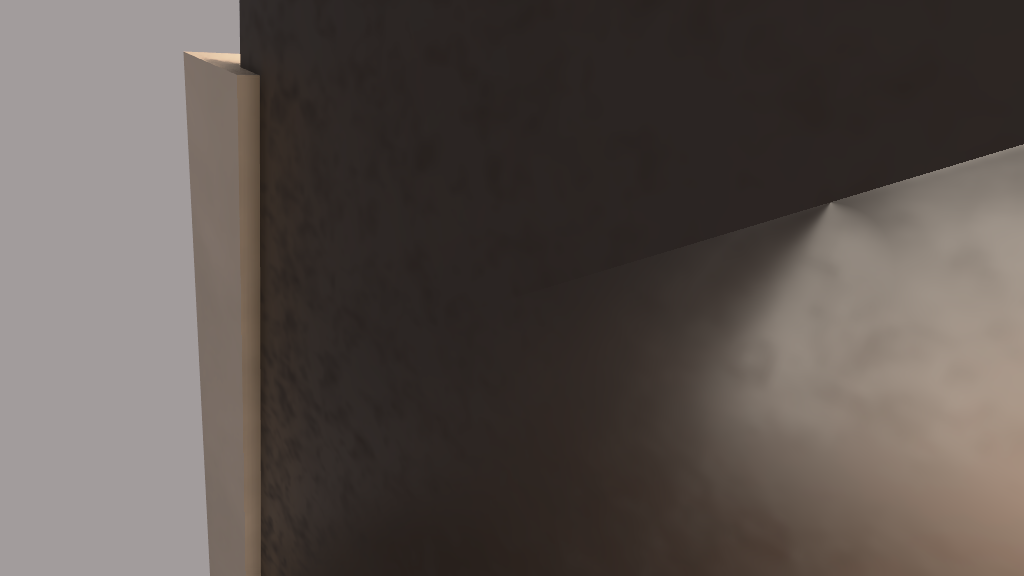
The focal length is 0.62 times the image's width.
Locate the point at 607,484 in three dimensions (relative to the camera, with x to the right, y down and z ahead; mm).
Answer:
(87, 179, 586)

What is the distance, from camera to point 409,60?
2.084ft

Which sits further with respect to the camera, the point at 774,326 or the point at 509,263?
the point at 509,263

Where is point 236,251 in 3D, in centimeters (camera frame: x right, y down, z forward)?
(-39.3, -5.2, 91.6)

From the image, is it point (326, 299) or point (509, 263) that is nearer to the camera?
point (509, 263)

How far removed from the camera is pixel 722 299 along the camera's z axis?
0.471 m

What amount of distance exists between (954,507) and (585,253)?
306 millimetres

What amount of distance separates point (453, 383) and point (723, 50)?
0.431 metres

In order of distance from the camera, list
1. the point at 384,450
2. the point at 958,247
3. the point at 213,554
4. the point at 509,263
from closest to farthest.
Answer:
1. the point at 958,247
2. the point at 509,263
3. the point at 384,450
4. the point at 213,554

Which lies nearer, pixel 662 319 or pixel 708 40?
pixel 708 40

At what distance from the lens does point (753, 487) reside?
1.601 feet

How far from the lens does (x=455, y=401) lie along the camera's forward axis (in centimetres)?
70.7

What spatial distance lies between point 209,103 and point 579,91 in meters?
0.594

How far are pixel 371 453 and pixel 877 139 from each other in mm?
690

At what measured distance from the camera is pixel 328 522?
0.979 m

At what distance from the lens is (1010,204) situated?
0.348 meters

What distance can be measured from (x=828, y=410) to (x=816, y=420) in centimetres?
1.2

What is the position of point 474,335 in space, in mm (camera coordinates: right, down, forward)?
(-39, 49, 662)

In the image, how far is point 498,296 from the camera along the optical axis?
2.052 feet

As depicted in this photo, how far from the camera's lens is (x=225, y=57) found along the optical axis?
90.0cm

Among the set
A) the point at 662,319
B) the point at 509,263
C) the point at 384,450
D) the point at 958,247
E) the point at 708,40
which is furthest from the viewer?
the point at 384,450

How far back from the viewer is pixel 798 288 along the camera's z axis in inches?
17.04

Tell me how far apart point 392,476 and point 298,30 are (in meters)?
0.557
